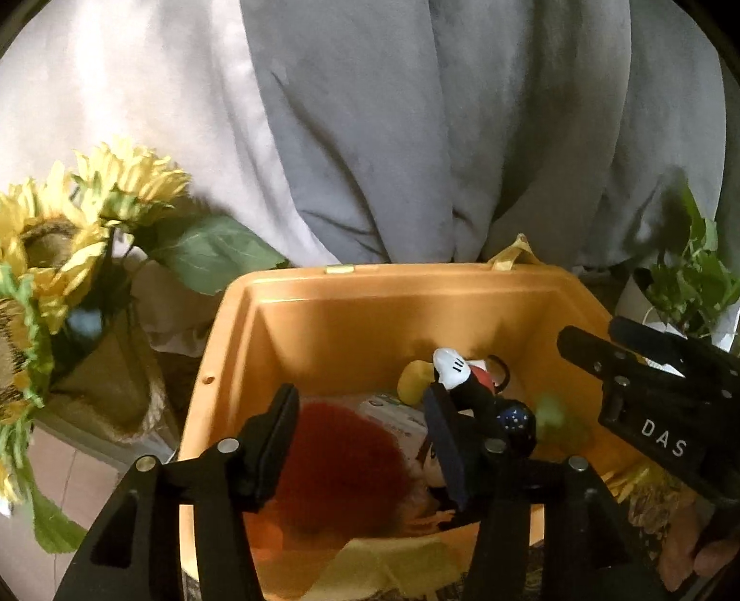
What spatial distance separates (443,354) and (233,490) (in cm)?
14.7

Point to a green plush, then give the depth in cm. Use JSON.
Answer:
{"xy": [554, 418], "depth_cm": 21.8}

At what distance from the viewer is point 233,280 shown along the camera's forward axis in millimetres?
194

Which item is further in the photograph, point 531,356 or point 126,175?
point 531,356

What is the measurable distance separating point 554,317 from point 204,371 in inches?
11.10

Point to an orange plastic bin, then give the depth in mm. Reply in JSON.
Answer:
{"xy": [345, 300], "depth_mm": 211}

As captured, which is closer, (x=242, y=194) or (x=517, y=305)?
(x=242, y=194)

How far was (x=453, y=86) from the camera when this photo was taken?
17.1cm

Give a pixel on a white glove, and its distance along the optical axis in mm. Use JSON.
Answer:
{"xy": [453, 367], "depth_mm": 175}

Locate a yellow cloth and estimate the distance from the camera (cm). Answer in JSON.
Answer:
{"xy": [388, 564], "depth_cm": 5.9}

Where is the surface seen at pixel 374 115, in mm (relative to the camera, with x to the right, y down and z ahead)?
(4, -130, 178)

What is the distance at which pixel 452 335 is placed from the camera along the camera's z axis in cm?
24.9

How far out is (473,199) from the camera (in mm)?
250

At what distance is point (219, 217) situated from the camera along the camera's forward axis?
0.681 feet

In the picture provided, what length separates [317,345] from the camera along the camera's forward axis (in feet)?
0.763

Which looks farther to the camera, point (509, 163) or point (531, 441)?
point (509, 163)

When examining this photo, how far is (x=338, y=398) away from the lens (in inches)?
10.75

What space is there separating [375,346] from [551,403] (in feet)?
0.589

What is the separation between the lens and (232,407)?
0.131 metres

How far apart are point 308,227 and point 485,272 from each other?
19.6 cm

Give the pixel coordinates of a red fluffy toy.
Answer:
(345,468)

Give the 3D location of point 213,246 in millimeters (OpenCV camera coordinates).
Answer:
(-112, -40, 189)
